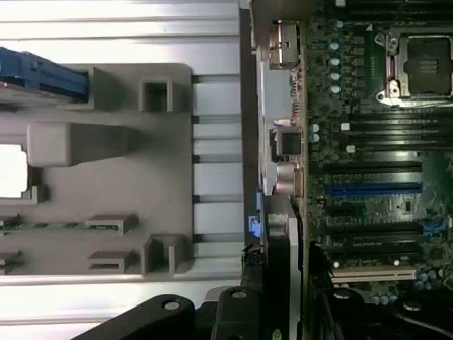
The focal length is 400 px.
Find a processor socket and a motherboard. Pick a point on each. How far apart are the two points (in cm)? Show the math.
Processor socket: at (427, 59), depth ~ 38.1 cm
Motherboard: at (430, 84), depth ~ 38.2 cm
Offset in the image plane ~ 2.4 cm
Depth offset = 38.2 - 38.1 = 0.1 cm
Straight-line distance = sqrt(offset in the image plane**2 + depth offset**2) = sqrt(2.4**2 + 0.1**2) = 2.4 cm
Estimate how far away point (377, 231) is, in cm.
38.7
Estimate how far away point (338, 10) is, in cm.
37.7
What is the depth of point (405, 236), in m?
0.388
